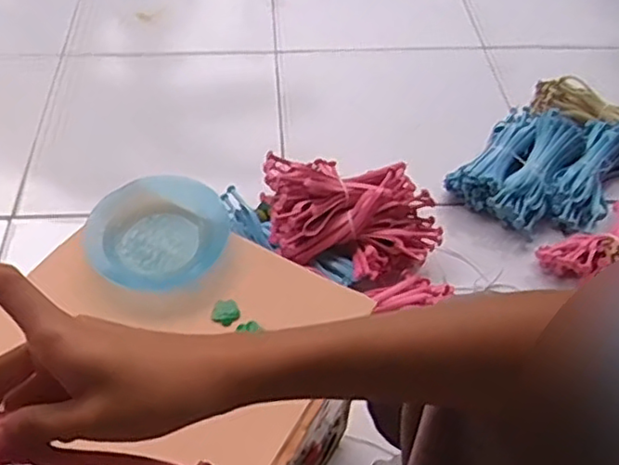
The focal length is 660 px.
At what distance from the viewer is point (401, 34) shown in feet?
4.770

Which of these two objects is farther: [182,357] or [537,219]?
[537,219]

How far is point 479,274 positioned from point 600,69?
0.627 metres

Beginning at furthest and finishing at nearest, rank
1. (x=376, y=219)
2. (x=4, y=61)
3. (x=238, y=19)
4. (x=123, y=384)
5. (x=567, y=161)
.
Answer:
(x=238, y=19)
(x=4, y=61)
(x=567, y=161)
(x=376, y=219)
(x=123, y=384)

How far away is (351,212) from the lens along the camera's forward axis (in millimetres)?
863

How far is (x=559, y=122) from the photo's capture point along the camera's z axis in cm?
96.0

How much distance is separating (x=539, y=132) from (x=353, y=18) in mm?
632

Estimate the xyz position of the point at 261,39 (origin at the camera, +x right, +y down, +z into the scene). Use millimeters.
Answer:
(-129, -514, 1728)

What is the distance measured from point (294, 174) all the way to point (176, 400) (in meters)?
0.576

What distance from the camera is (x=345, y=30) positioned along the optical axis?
57.02 inches

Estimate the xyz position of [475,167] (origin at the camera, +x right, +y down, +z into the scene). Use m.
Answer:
(0.230, -0.091, 0.919)

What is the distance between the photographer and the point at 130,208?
2.013 feet

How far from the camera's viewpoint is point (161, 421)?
0.288m

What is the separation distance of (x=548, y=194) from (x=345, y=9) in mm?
724

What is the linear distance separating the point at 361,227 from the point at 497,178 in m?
0.212

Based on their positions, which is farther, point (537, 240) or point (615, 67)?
point (615, 67)

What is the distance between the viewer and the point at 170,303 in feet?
1.818

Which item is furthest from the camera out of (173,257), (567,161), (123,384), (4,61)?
(4,61)

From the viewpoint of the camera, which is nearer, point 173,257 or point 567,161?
point 173,257

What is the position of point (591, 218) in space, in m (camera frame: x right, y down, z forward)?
(0.388, -0.020, 0.924)

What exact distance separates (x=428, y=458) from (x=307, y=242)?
47.3 cm

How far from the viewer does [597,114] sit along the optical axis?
1029 millimetres

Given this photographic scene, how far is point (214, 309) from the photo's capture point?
0.560 meters
